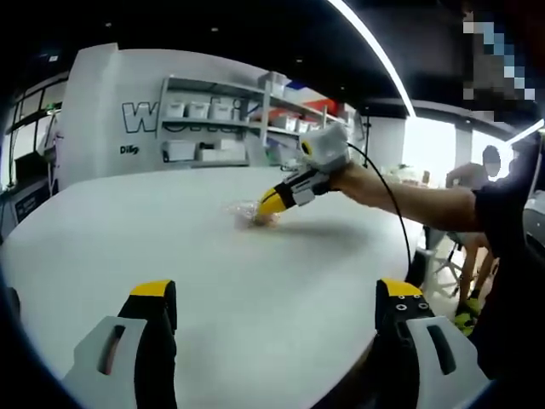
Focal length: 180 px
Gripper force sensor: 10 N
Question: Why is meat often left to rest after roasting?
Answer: So it keeps more of its juices when cut.

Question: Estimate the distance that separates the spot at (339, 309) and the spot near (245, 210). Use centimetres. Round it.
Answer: Approximately 24 centimetres

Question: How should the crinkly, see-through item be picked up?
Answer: Pinch it gently and lift slowly.

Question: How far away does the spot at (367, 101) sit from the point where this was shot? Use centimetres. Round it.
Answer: Approximately 410 centimetres

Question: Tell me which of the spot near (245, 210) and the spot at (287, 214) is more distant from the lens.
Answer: The spot at (287, 214)

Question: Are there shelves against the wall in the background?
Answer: Yes, there are shelves against the back wall.

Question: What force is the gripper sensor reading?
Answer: The gripper force sensor reads 10 N.

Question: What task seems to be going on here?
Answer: Picking up or placing a small item with a hand-held gripper.

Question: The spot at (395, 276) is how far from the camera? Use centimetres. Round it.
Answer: Approximately 20 centimetres

